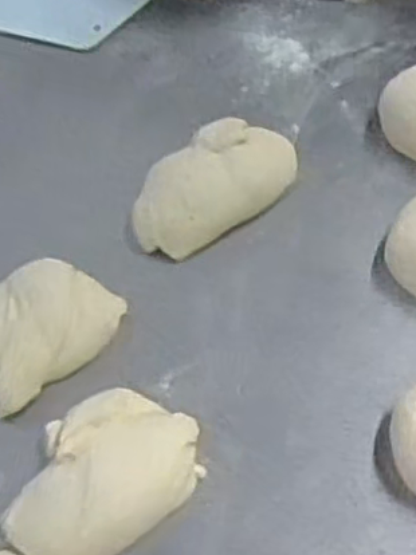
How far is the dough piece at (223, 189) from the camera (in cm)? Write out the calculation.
Edges: (134, 239), (289, 140)
Physical span ≈ 14.3 cm
Apparent span = √((289 - 134)² + (239 - 140)²) = 184 px
Focal length ≈ 820 px
Distance = focal length · physical span / apparent span = 820 · 14.3 / 184 = 63.7 cm
